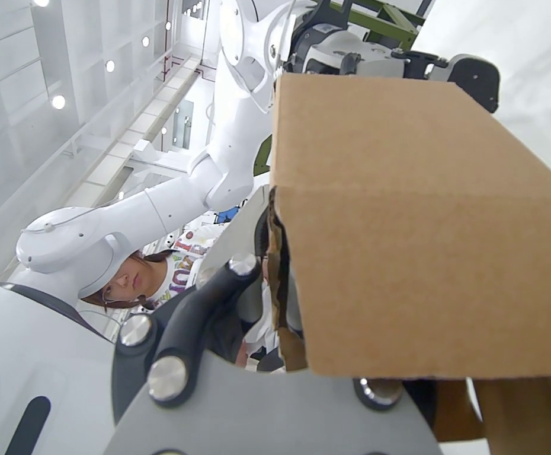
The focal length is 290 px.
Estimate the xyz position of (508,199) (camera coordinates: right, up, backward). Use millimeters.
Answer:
(58, 6, -65)

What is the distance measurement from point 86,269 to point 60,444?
230 millimetres

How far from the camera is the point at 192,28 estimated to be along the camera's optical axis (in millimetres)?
5695

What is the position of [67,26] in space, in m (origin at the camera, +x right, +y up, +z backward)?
(-3.133, 2.933, -3.668)

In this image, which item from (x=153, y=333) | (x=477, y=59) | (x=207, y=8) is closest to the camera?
(x=153, y=333)

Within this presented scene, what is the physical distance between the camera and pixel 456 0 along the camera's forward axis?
311mm

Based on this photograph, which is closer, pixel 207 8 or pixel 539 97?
pixel 539 97

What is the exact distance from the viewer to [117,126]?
5.537 metres

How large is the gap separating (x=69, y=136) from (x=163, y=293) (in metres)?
5.204

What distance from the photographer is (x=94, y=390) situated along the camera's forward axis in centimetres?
33.8

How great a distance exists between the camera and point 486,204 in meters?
0.065

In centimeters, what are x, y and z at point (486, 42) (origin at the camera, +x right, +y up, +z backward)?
(24.1, 20.8, -26.8)

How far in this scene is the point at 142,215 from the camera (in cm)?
47.4

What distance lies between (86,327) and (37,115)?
5.153 meters

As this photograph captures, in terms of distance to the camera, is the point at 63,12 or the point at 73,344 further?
the point at 63,12

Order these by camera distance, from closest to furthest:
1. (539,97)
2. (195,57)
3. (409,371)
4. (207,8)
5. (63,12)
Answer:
(409,371), (539,97), (63,12), (207,8), (195,57)

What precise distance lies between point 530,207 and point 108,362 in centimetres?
44.2

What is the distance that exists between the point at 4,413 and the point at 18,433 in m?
0.024

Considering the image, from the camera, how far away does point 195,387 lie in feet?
0.207

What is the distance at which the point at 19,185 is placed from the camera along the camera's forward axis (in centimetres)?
400.8

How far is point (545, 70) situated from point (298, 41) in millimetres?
227

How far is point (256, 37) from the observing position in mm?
248

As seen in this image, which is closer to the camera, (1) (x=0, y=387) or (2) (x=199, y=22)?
(1) (x=0, y=387)
